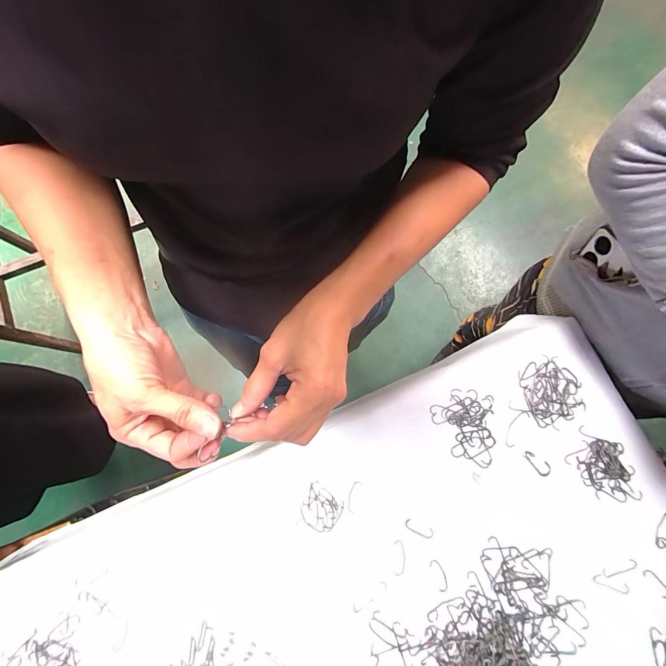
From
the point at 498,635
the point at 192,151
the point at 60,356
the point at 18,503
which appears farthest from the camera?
the point at 60,356

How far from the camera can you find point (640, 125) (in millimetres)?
239

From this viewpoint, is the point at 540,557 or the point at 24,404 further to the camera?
the point at 24,404

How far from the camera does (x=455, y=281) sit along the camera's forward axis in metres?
1.251

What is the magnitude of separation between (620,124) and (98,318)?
423mm

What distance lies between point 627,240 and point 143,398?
15.53 inches

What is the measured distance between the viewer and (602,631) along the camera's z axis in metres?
0.361

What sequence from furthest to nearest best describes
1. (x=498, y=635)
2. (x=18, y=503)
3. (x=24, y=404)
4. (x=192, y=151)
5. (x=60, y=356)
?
(x=60, y=356)
(x=24, y=404)
(x=18, y=503)
(x=498, y=635)
(x=192, y=151)

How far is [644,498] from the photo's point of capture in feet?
1.272

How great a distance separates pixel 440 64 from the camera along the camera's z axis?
0.154m

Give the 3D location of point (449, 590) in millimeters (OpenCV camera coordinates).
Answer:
(134, 297, 372)

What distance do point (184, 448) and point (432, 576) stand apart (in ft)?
1.092

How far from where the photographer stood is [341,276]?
0.825 ft

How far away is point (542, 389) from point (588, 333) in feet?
0.336

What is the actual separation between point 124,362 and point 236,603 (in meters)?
0.332

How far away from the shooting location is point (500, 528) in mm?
383

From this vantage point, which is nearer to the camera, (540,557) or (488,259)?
(540,557)

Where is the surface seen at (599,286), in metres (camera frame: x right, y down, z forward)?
(0.311, -0.055, 0.378)

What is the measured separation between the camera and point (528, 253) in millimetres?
1252

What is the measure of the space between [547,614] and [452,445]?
20.3 cm

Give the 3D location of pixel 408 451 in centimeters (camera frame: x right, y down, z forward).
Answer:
(9.3, 14.6, 40.1)

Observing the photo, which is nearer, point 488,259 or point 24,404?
point 24,404

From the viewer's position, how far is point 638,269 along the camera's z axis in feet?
0.920
